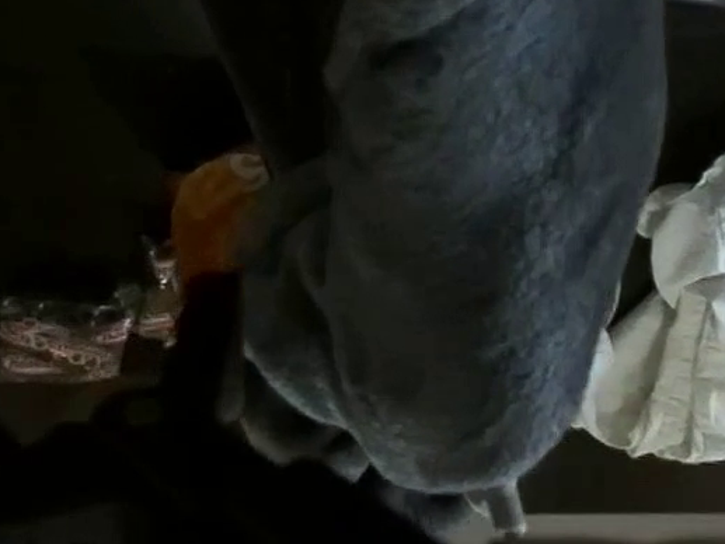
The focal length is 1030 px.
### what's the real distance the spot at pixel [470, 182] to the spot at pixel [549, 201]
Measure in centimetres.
1.7 cm

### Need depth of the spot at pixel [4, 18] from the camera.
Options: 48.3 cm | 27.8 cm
48.3 cm

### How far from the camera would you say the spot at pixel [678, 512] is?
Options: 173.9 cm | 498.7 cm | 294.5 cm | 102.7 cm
102.7 cm

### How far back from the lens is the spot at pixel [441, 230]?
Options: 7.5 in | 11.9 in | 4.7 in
7.5 in

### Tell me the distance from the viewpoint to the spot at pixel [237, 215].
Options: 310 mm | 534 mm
534 mm

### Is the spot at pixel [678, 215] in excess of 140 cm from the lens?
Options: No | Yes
No

